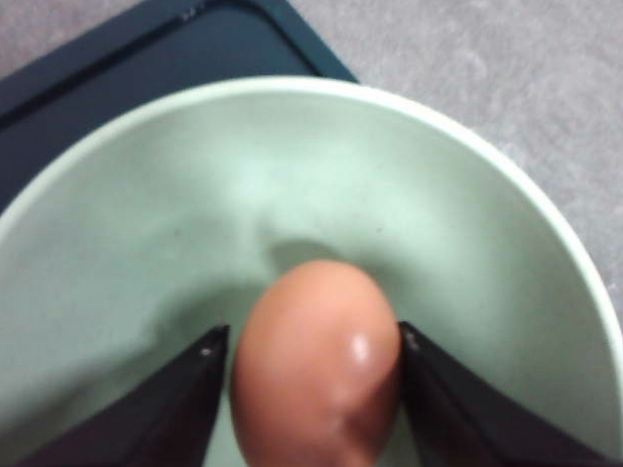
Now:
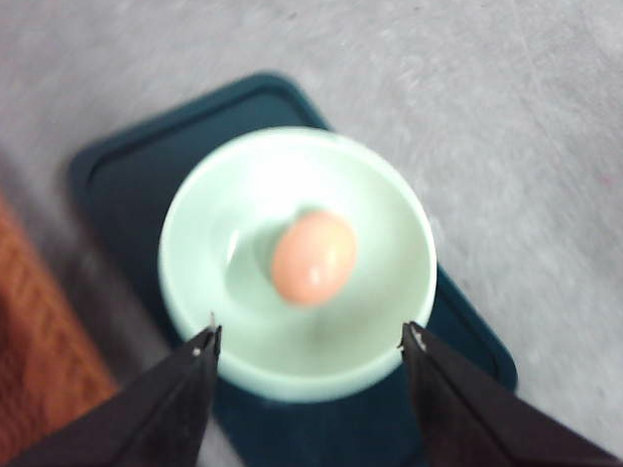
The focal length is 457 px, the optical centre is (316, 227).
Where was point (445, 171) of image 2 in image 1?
[551, 125]
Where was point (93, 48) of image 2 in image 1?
out of view
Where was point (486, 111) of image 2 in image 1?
[606, 10]
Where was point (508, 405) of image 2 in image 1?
on the gripper
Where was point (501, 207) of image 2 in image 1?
out of view
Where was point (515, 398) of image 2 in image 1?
on the gripper
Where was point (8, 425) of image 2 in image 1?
out of view
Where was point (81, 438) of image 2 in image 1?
on the gripper
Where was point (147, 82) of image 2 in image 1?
[0, 11]
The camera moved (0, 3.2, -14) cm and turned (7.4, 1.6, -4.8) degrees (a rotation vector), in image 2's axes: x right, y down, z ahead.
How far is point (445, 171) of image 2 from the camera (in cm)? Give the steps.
Match in image 1: (551, 125)
Lens distortion: small
With the camera's turn undone = (551, 125) rotated by (-7.4, -1.6, 4.8) degrees = (536, 205)
Parallax in x = 536 - 445 = 91 px
Pixels from centre = 536 - 316 = 220 px
Depth = (focal length · move right - pixels from centre · move ahead) / parallax = (457 · 0 - 220 · (-14)) / 91 = (0 - (-3080)) / 91 = 3080 / 91 = 33.8 cm
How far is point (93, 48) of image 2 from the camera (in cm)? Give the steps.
Match in image 1: out of view, so can't triangulate
Depth by eye ≈ 31.6 cm
